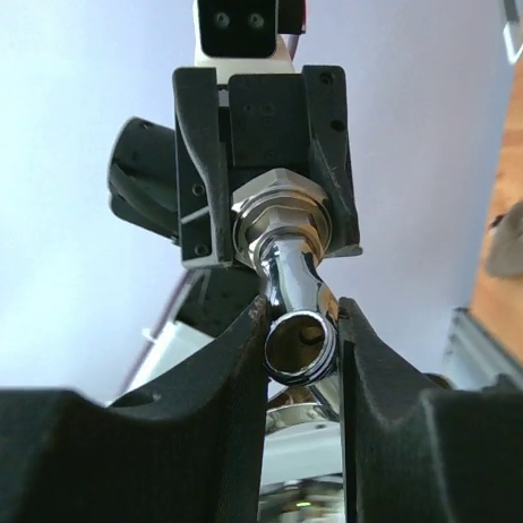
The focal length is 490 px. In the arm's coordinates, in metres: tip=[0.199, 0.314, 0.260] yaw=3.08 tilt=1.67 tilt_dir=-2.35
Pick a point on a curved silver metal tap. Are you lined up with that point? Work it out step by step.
Curved silver metal tap: at (297, 310)
Going straight down, the gripper lands: right of the image
Offset right in the image ≈ 0.004 m
Offset up in the image ≈ -0.014 m
Image right, in the arm's axes = (cos(yaw), sin(yaw)) = (cos(3.08), sin(3.08)) = (-0.998, 0.062)
Image up, in the arm's axes = (-sin(yaw), cos(yaw)) = (-0.062, -0.998)
Move = offset right × image right + offset up × image up = 0.004 × (-0.998, 0.062) + (-0.014) × (-0.062, -0.998) = (-0.003, 0.014) m
New position = tip + move = (0.199, 0.314) + (-0.003, 0.014) = (0.196, 0.328) m
Length of the move = √((-0.003)² + 0.014²) = 0.014 m
Lined up (within 0.02 m)? 0.014 < 0.02, so yes
